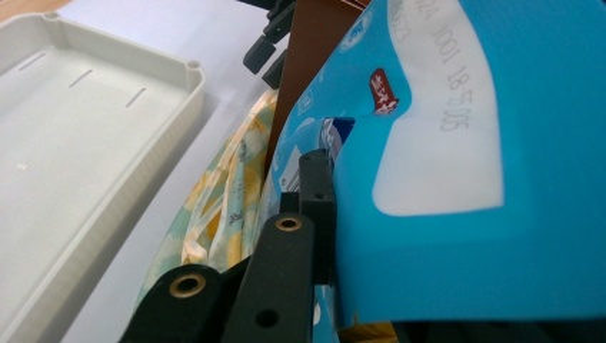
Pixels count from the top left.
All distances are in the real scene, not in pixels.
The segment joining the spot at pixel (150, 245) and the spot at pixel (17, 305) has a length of 3 in.
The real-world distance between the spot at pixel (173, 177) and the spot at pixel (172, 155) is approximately 1 in.
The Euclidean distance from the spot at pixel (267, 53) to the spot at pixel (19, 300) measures 12 in.
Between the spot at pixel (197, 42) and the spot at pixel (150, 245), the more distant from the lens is the spot at pixel (197, 42).
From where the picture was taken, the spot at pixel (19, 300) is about 8 in away.
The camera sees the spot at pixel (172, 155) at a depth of 12 in.
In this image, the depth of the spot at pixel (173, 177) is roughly 12 in.
